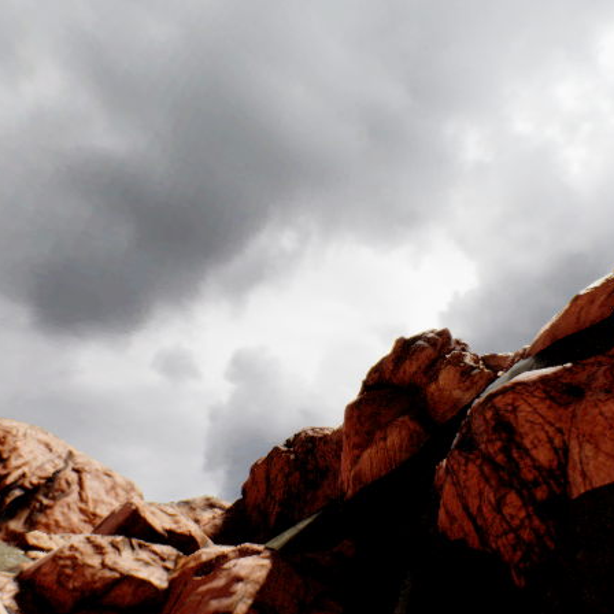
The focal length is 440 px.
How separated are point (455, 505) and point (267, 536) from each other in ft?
104

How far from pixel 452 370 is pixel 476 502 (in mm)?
13404

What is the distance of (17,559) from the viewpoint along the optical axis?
34405 mm

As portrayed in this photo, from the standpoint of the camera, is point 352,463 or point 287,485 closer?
point 352,463

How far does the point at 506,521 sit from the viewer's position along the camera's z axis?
10434mm

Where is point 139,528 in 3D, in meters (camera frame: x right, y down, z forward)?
(-8.85, 11.82, 23.69)

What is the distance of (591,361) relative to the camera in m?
11.5

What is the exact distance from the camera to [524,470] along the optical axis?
35.6ft

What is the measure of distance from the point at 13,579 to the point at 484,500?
68.0ft

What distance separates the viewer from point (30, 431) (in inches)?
2431

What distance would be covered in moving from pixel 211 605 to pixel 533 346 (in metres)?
15.5

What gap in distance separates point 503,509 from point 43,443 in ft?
221

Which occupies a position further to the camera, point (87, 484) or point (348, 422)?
point (87, 484)

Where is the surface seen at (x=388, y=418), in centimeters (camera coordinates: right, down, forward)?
(543, 738, 2859)

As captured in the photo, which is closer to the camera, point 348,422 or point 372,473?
point 372,473

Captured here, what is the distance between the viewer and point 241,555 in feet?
65.4

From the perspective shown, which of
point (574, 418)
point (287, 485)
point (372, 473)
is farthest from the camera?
point (287, 485)

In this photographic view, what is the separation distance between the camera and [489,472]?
457 inches

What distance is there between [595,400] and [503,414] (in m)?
2.43

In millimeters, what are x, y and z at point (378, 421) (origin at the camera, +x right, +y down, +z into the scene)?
(4818, 7580, 28693)

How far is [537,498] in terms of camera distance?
1021 cm

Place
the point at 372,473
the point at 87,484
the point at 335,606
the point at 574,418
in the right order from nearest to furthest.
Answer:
the point at 574,418 → the point at 335,606 → the point at 372,473 → the point at 87,484

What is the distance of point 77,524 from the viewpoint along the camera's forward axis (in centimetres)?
6160
